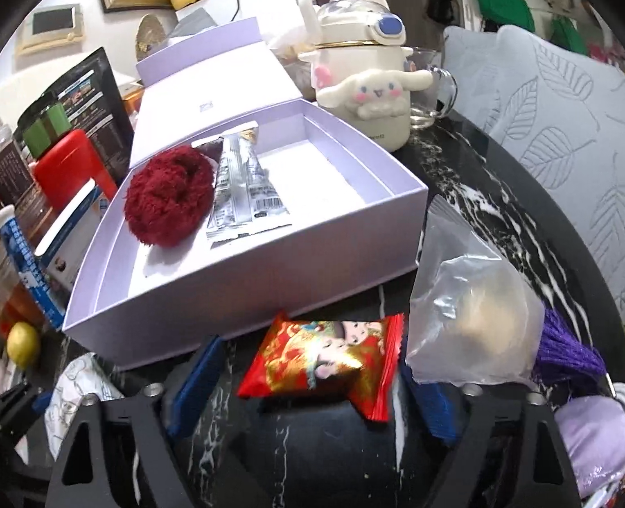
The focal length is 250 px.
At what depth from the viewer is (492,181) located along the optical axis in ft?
0.633

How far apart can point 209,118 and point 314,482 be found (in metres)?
0.335

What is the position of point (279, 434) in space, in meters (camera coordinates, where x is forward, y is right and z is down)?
(0.098, -0.016, 0.087)

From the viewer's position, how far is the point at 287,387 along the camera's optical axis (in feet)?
0.321

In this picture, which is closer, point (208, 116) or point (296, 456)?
point (296, 456)

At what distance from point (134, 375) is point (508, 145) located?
0.549 meters

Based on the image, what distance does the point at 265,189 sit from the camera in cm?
18.6

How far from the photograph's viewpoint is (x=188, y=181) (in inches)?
7.75

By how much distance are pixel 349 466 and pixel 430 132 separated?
343 mm

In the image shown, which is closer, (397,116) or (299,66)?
(397,116)

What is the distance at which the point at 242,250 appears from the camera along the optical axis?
99mm

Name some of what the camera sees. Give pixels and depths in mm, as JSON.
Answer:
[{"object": "black bench", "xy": [502, 200], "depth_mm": 174}]

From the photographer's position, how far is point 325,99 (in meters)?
0.176

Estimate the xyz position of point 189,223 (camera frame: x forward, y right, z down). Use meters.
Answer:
(0.192, -0.103, -0.027)

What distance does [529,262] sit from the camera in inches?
5.13

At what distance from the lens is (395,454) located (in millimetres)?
83

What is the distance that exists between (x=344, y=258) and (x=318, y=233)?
0.023 meters

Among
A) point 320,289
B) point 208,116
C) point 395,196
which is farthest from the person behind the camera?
point 208,116
